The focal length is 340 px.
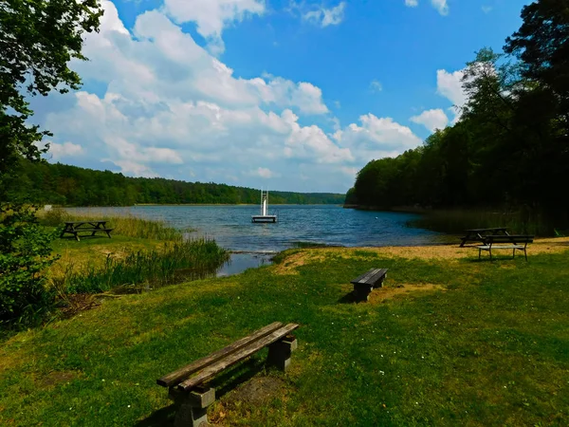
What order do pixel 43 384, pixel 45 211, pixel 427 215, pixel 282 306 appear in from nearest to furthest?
1. pixel 43 384
2. pixel 282 306
3. pixel 45 211
4. pixel 427 215

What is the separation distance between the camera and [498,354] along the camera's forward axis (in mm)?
5434

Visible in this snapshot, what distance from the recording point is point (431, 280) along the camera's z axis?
10.5 metres

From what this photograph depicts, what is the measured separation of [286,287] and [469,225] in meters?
31.6

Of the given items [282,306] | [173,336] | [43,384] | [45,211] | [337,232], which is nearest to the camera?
[43,384]

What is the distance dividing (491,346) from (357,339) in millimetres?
2237

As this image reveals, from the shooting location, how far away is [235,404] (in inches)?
170

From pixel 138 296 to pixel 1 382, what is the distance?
521 centimetres

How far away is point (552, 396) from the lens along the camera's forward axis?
168 inches

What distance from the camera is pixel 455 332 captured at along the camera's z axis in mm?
6363

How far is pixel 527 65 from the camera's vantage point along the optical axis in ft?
98.2

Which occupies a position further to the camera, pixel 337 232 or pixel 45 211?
pixel 337 232

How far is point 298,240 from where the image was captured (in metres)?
30.7

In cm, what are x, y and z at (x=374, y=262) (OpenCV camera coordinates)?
(365, 199, 1369)

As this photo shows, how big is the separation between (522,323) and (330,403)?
4.77 metres

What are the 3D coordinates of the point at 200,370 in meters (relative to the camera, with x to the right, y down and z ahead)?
(-1.01, 1.89, 4.05)

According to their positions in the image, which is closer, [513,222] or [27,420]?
[27,420]

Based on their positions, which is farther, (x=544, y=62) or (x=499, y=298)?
(x=544, y=62)

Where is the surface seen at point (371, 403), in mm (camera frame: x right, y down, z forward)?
(1106, 2424, 4281)

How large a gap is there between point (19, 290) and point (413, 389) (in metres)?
8.05

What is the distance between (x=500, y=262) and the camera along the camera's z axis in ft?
42.2

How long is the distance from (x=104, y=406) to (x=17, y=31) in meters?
6.89

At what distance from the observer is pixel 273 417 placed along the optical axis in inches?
160
